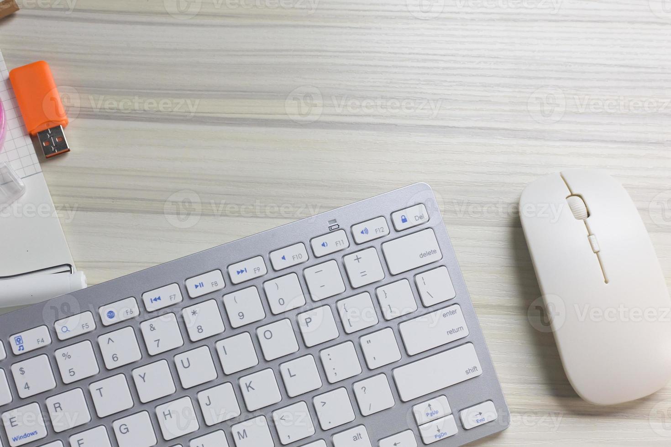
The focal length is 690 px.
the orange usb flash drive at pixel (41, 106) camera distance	31.4 cm
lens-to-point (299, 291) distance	29.3 cm
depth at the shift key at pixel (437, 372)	29.3 cm
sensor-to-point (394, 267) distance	29.7 cm
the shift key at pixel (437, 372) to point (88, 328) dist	14.6 cm
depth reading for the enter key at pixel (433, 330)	29.5 cm
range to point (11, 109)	31.7 cm
